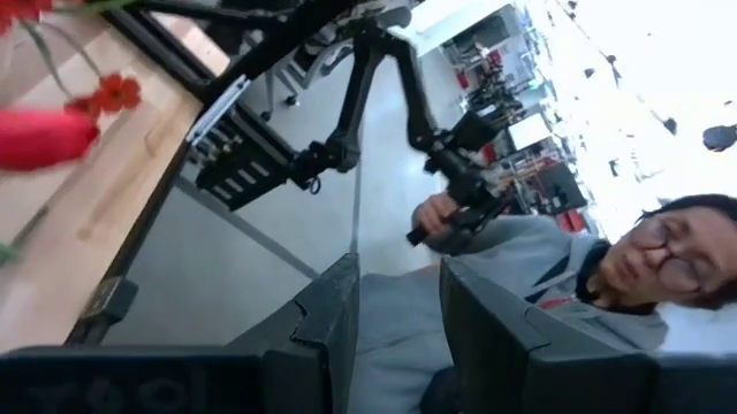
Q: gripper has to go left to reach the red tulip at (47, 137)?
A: Yes
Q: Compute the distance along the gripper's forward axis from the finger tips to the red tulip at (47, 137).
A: That'd be 8.2 centimeters.
